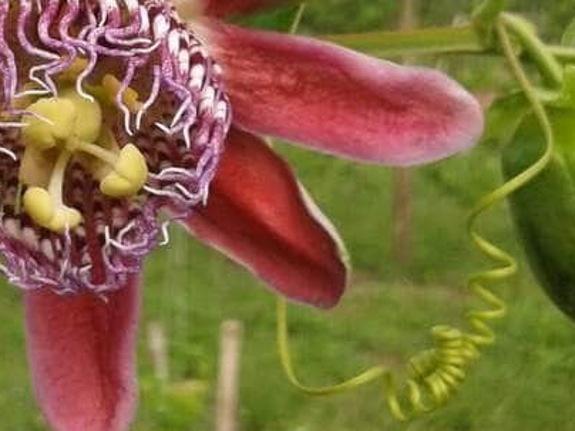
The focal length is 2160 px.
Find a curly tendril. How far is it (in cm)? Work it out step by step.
Location: (477, 322)
Opposite edges: (389, 410), (523, 34)
Apparent size = sqrt((523 - 389)^2 + (410 - 34)^2) = 399 px
Real size: about 6.7 cm
Distance from the camera = focal length * real size / apparent size = 2160 * 6.7 / 399 = 36.3 cm
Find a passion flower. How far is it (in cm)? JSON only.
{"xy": [69, 59], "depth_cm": 29.1}
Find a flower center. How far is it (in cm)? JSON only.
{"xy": [73, 121], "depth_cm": 28.9}
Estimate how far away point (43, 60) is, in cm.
29.5
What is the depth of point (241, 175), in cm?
30.2
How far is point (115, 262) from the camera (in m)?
0.29
